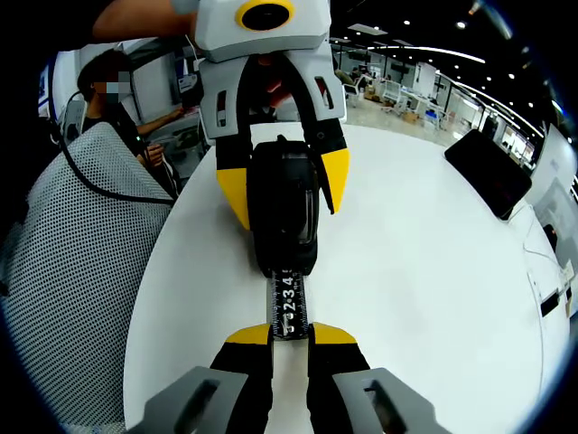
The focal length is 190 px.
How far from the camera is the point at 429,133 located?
7.565 feet

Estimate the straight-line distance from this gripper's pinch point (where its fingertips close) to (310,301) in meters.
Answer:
0.022

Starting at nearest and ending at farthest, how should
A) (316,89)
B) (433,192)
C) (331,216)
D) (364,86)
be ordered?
(316,89), (331,216), (433,192), (364,86)

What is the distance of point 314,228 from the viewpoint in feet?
0.421

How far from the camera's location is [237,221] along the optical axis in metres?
0.199

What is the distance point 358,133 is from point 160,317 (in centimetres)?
46.4

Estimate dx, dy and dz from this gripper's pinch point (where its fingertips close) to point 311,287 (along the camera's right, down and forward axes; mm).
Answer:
(13, -15, 26)

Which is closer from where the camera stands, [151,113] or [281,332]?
[281,332]

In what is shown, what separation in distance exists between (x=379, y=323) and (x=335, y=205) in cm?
10.1

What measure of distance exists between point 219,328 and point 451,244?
0.263 meters

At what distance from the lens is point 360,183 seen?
0.240m

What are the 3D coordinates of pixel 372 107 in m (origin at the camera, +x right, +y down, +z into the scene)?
(1.492, -2.233, 2.731)

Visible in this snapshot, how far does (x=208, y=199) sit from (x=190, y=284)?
0.378 ft

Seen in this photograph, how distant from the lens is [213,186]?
0.241 m

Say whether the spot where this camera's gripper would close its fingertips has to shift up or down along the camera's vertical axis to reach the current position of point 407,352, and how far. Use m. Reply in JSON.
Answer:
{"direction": "down", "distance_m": 0.036}

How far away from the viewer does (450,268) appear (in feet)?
0.505

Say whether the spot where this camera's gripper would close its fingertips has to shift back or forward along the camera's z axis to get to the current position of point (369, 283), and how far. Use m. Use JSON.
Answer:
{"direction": "forward", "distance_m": 0.026}

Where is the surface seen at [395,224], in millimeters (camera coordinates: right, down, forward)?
(119, -6, 194)

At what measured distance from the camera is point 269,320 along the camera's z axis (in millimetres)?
133

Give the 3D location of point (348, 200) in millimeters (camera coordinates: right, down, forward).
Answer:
(68, -35, 218)

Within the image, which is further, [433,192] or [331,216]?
[433,192]

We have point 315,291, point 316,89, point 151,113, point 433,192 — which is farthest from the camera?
point 151,113

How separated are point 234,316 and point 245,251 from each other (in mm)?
62

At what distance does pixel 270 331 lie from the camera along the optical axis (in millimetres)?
97

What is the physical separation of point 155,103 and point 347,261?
8.864 ft

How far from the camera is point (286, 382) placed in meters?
0.102

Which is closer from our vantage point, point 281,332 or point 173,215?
point 281,332
